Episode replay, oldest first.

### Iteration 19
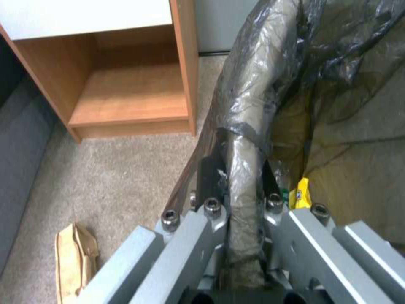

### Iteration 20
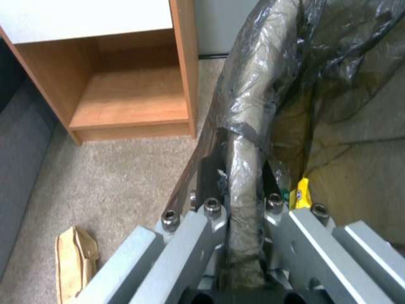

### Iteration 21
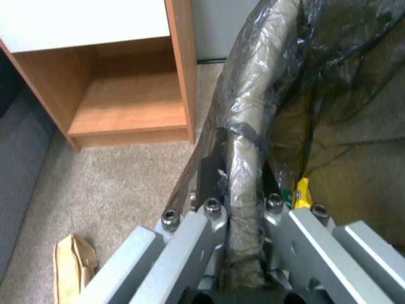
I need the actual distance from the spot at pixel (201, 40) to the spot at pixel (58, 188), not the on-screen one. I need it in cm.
60.6 centimetres
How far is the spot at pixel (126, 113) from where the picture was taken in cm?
64.1 centimetres
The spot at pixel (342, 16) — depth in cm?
13.5 centimetres
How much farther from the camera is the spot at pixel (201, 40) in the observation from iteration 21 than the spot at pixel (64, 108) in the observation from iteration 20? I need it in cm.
16.2 centimetres
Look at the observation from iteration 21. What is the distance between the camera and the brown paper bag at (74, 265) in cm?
45.9 centimetres
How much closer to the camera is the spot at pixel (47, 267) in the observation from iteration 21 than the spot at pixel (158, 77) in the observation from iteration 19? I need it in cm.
17.5 centimetres
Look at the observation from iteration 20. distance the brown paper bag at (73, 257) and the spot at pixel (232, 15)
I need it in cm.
71.4 centimetres
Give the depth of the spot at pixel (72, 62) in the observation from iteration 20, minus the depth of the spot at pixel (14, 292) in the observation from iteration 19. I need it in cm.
16.4 centimetres
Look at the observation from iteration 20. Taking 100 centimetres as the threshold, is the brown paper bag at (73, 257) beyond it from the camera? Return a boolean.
false
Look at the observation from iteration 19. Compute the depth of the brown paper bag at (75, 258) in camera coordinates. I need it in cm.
45.6 centimetres
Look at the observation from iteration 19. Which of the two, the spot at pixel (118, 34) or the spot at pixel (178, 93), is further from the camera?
the spot at pixel (118, 34)
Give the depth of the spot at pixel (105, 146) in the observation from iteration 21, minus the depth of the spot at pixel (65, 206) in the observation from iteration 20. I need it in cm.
9.9 centimetres
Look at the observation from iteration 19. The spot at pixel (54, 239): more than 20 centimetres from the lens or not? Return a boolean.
true
